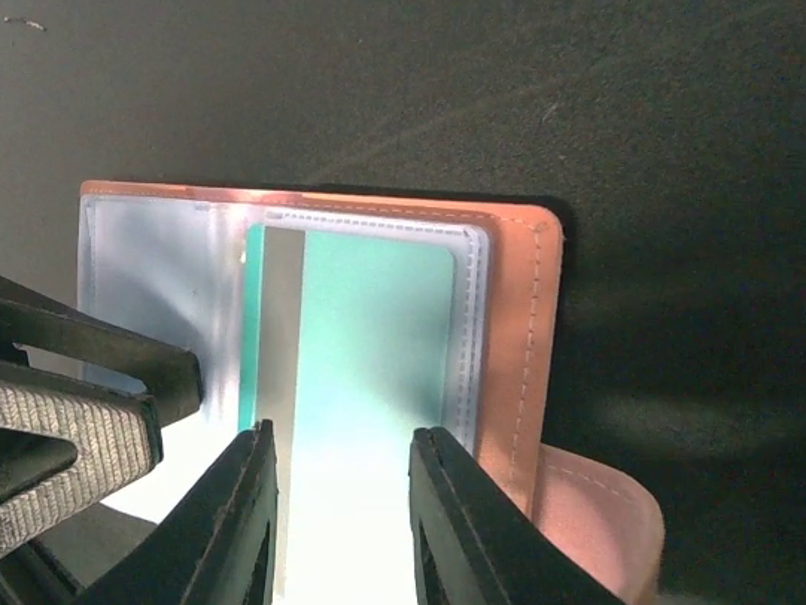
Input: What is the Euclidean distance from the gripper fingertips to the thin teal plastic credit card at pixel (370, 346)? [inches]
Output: 1.1
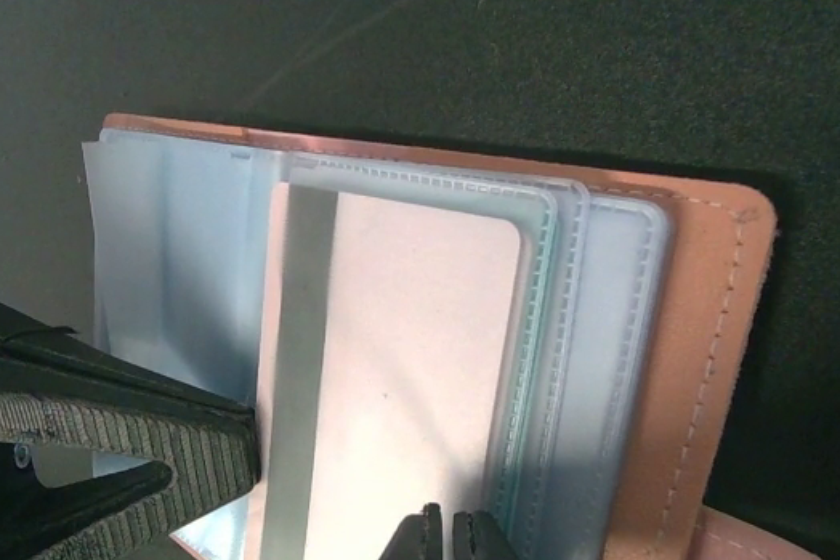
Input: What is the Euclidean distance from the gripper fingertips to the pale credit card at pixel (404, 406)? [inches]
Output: 0.9
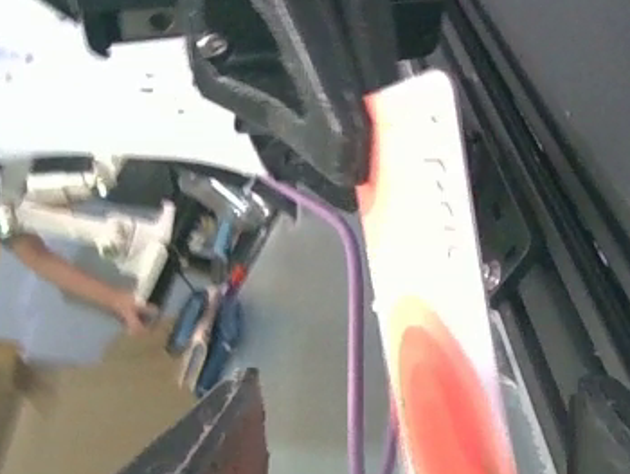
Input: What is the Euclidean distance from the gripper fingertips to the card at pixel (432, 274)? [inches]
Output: 0.8
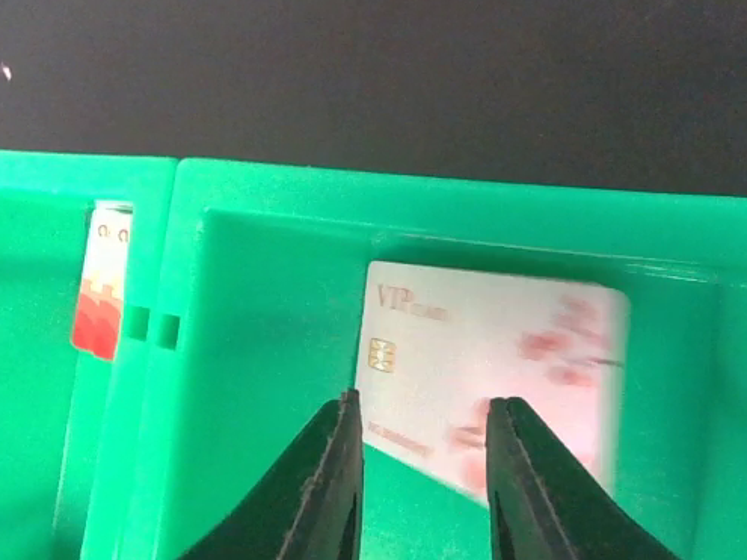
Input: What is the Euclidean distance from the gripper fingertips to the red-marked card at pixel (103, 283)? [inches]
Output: 6.8
